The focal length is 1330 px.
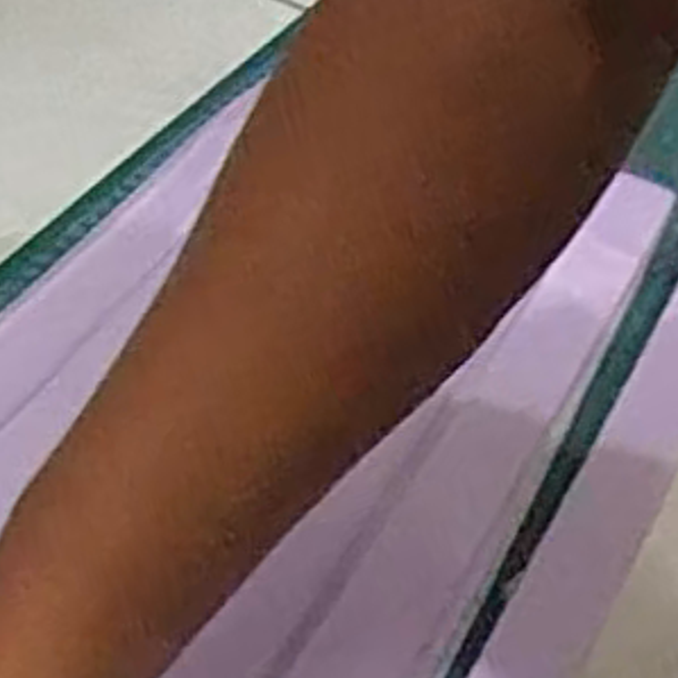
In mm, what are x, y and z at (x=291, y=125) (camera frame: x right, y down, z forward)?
(-12, -54, 334)

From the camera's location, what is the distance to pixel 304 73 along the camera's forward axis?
1.087 feet

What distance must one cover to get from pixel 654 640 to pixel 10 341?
0.240 metres

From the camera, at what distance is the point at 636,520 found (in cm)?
47.2

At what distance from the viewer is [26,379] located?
47.1 cm

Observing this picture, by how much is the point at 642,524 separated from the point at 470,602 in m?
0.074

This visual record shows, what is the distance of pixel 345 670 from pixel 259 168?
16.0 centimetres

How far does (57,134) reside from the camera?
1.972ft

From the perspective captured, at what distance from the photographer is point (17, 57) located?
25.14 inches

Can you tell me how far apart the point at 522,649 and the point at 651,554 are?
0.063m

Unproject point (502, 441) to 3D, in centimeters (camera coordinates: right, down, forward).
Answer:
(5.7, 3.5, 48.2)

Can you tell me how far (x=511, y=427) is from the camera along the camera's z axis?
1.602 ft

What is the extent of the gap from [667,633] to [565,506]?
2.00 inches

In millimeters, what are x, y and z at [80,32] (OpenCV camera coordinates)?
(-132, -156, 658)

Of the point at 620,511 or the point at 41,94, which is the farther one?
the point at 41,94

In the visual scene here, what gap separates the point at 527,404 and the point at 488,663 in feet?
0.363

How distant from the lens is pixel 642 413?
0.507 m

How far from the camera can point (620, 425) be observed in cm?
50.1

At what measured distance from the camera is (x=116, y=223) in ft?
1.742

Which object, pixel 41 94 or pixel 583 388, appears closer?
pixel 583 388
